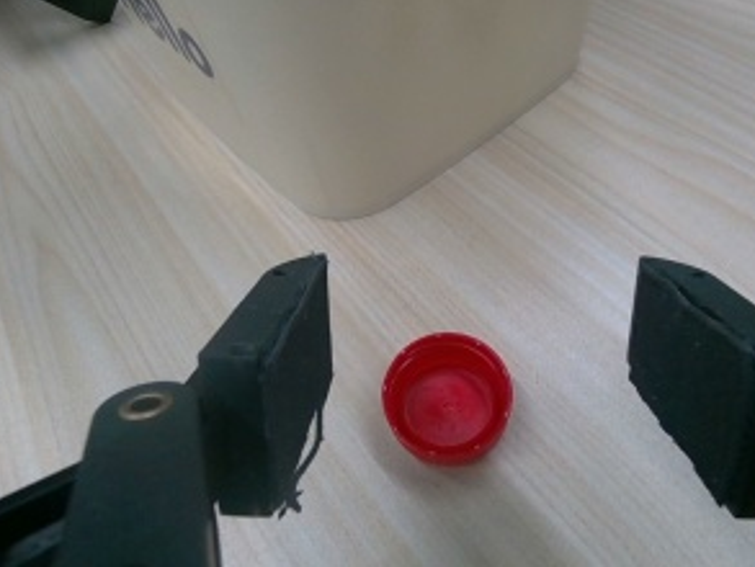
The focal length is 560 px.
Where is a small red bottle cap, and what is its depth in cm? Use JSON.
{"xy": [447, 380], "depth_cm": 15.2}
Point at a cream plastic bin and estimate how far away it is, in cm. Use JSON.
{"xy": [354, 57], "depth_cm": 14.2}
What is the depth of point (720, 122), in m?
0.21
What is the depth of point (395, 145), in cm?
17.4
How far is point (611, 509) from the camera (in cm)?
13.3
